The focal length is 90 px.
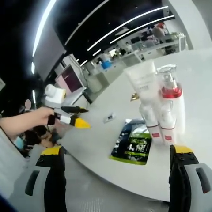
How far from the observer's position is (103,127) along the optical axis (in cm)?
40.5

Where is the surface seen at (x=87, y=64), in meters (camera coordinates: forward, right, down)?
(4.552, -1.034, -2.167)

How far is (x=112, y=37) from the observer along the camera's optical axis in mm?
3672

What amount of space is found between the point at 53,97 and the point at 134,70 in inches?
10.36

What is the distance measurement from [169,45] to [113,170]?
270.9 cm

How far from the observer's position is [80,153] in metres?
0.346

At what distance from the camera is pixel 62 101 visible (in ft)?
1.001

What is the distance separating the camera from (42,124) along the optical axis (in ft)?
0.924

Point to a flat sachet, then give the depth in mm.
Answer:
(133, 145), 235 mm

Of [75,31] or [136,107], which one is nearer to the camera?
[136,107]

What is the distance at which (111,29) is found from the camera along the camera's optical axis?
3368mm

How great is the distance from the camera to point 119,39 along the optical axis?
370.1 centimetres

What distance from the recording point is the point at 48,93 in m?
0.265

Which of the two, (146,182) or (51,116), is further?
(51,116)

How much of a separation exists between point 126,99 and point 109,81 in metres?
2.767

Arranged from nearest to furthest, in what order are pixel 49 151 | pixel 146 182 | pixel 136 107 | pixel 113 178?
pixel 49 151, pixel 146 182, pixel 113 178, pixel 136 107

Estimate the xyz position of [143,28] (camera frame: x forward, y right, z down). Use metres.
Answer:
(3.013, 1.598, -3.722)

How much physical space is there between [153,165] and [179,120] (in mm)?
114
